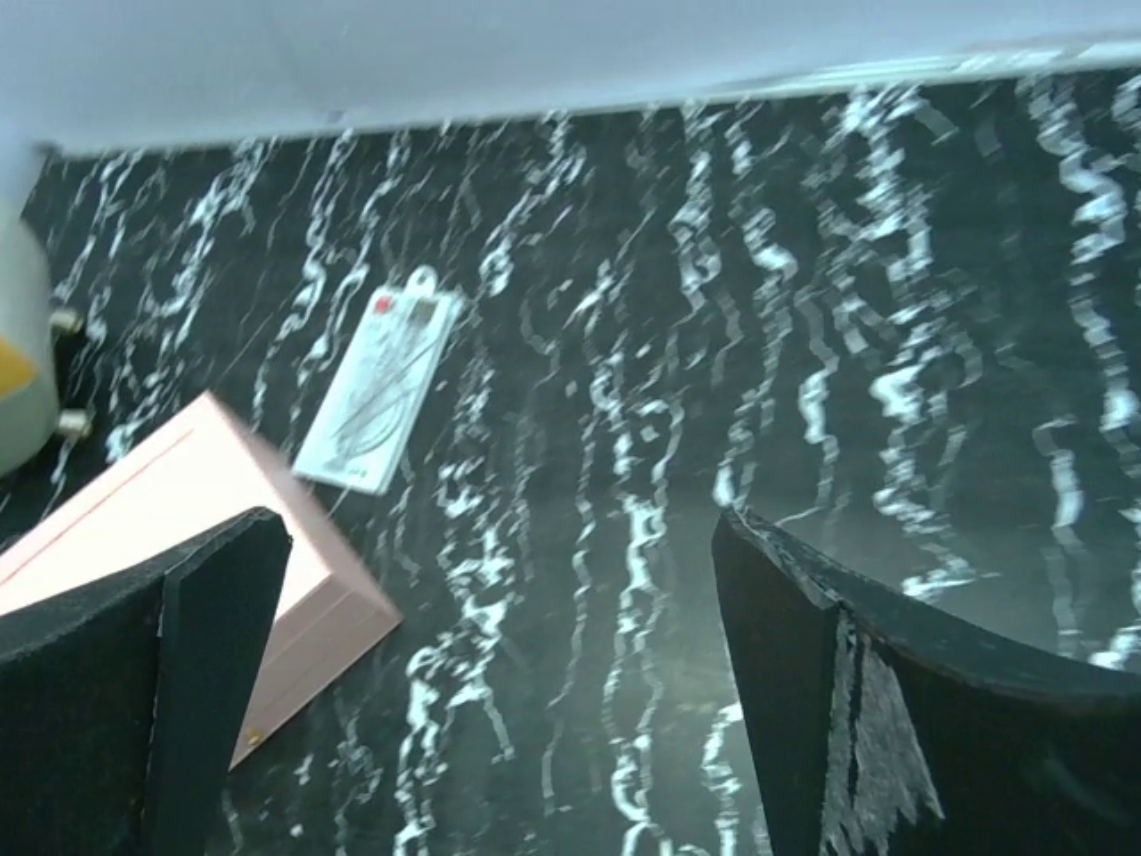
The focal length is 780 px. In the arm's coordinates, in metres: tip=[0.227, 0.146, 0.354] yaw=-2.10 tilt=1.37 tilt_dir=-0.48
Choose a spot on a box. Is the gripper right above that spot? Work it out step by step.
Box: pixel (204, 471)
Going straight down, the gripper lands at: (668, 740)
Error right in the picture ≈ -0.261 m
Error up in the picture ≈ 0.155 m
Picture right, in the arm's axes = (cos(yaw), sin(yaw)) = (cos(-2.10), sin(-2.10)) = (-0.505, -0.863)
Picture up, in the arm's axes = (-sin(yaw), cos(yaw)) = (0.863, -0.505)
Move = error right · picture right + error up · picture up = -0.261 · (-0.505, -0.863) + 0.155 · (0.863, -0.505) = (0.266, 0.147) m
Goal = tip + move = (0.227, 0.146) + (0.266, 0.147) = (0.493, 0.293) m
Distance to move = √(0.266² + 0.147²) = 0.304 m
Lined up (within 0.02 m)? 0.304 ≥ 0.02, so no
